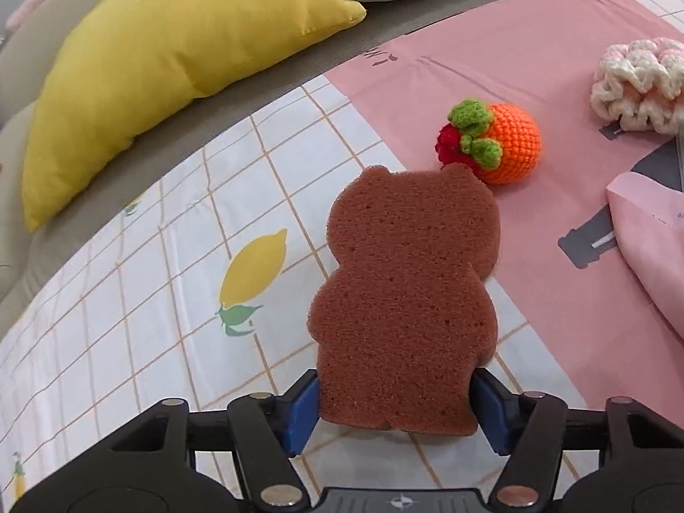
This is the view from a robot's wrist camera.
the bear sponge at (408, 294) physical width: 7 cm
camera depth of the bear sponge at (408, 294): 14 cm
